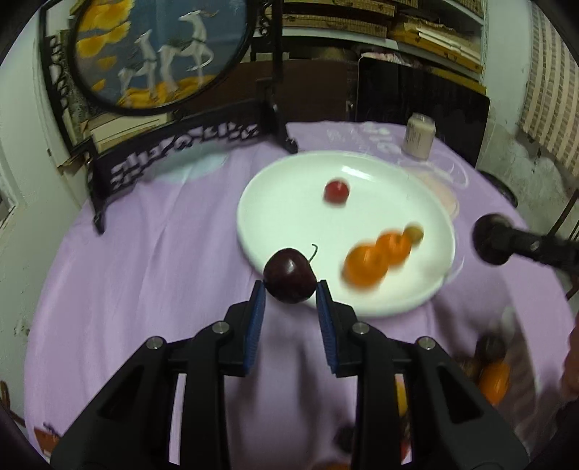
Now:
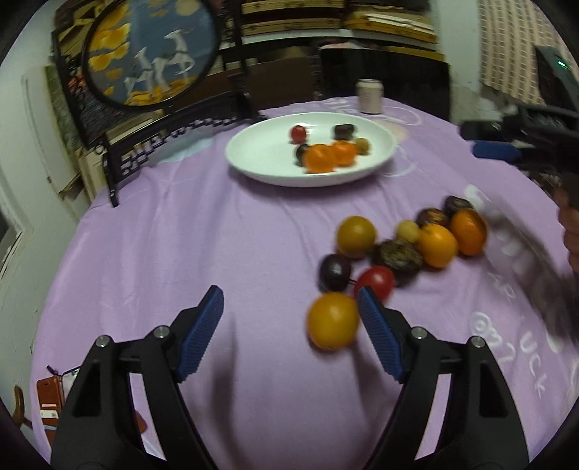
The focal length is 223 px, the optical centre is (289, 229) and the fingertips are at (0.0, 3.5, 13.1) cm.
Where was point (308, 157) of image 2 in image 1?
[352, 262]
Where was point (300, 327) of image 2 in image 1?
out of view
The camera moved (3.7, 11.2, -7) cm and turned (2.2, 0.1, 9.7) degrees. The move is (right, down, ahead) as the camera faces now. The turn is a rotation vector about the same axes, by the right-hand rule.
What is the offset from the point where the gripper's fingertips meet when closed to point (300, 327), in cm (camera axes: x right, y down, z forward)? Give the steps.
Match in image 1: out of view, so can't triangulate
Depth by eye ≈ 14.8 cm
Right of the camera ≈ 0.8 cm
Down from the camera ≈ 7.0 cm
Offset = (right, down, depth) − fingertips = (0.8, 7.0, 14.8) − (0.0, 3.5, 13.1) = (0.8, 3.5, 1.7) cm
Would closing now pinch that exact spot? no
